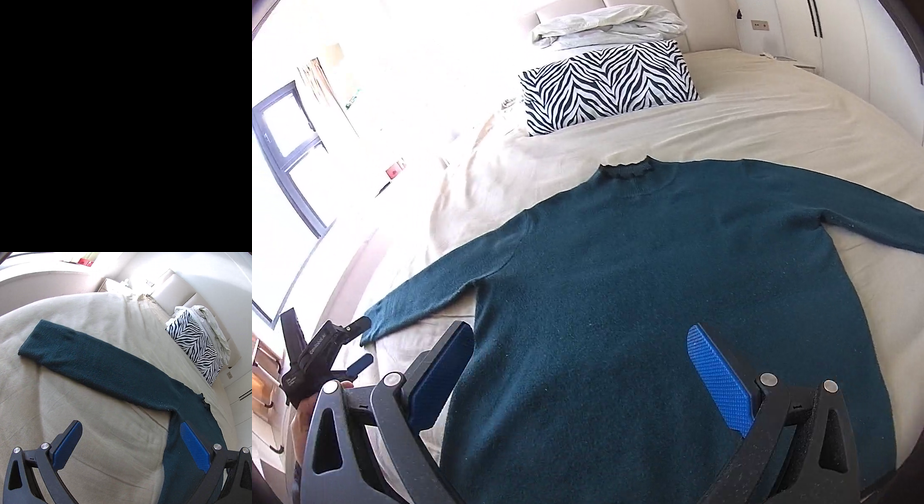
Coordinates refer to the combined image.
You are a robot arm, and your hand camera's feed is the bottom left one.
camera depth of the beige bedsheet @ x=33, y=407 - 12.2 cm.
line length pixel x=110, y=369 to pixel x=73, y=410 - 10.7 cm.
front-most of pixel x=110, y=369, pixel x=105, y=443 - Pixel x=105, y=443.
